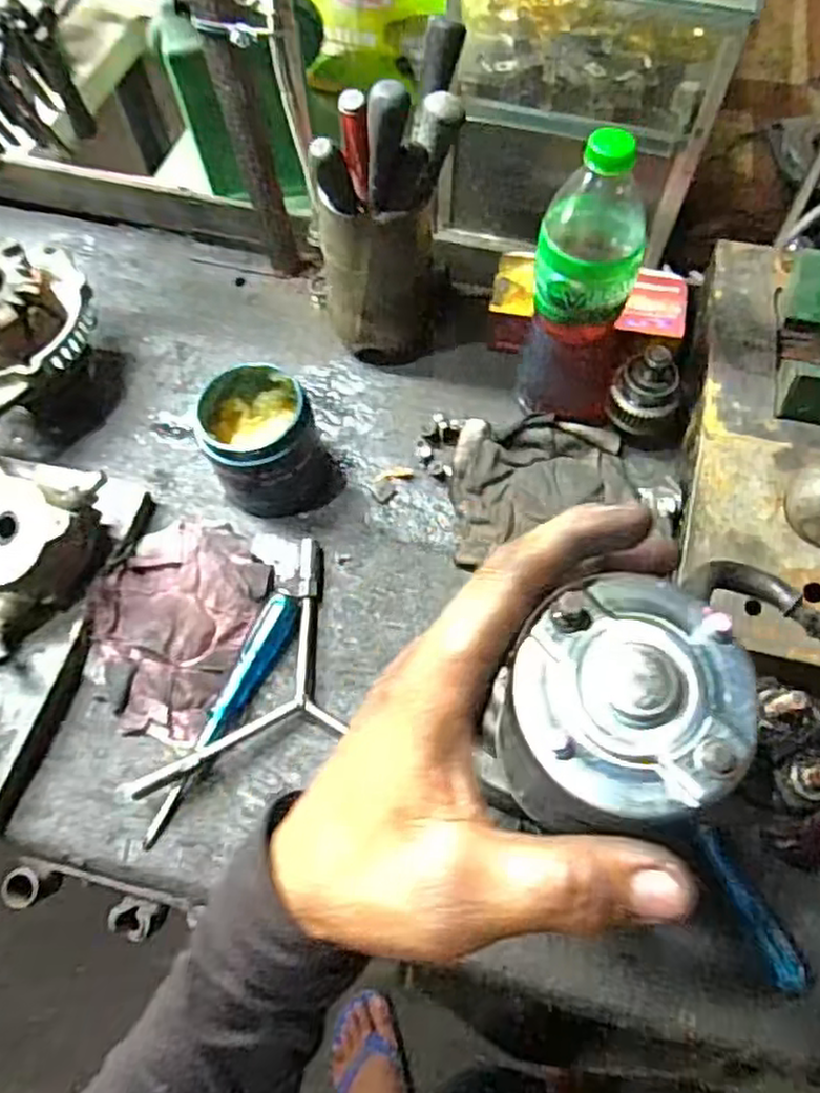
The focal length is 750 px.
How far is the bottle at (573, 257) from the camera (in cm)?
58.5
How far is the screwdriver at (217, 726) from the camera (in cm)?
55.6
